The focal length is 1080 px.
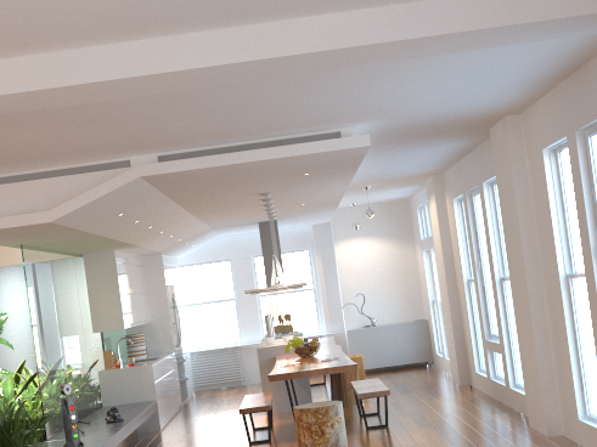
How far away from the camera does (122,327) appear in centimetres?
1310

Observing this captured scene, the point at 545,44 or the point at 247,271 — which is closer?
the point at 545,44

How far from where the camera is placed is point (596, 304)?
7.53 metres

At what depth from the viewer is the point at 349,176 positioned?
10.6 m

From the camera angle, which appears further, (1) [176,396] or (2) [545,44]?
(1) [176,396]

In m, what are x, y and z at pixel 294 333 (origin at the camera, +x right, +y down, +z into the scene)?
(-0.05, 1.58, 15.38)

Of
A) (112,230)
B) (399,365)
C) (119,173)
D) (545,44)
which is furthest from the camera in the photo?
(399,365)

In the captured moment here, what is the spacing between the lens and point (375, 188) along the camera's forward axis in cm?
1472

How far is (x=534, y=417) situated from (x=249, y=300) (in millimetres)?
9259

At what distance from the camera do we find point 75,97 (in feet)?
18.2

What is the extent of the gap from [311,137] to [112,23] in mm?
3798

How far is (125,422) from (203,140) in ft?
13.1

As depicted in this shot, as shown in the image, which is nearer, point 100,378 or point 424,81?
point 424,81

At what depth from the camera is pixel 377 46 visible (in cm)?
533

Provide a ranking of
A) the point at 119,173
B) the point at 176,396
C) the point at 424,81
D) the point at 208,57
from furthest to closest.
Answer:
the point at 176,396 > the point at 119,173 > the point at 424,81 > the point at 208,57

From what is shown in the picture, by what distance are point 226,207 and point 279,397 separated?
262 centimetres

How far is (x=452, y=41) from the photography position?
5.46 m

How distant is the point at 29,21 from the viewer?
466 centimetres

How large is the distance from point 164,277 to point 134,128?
28.2 ft

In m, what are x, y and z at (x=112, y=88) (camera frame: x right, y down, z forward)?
(-0.93, -0.68, 5.43)

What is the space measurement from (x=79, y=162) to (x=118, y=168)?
314 millimetres

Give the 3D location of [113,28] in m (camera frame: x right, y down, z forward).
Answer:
(-0.85, -0.89, 4.97)

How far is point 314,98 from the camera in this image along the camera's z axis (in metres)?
7.02
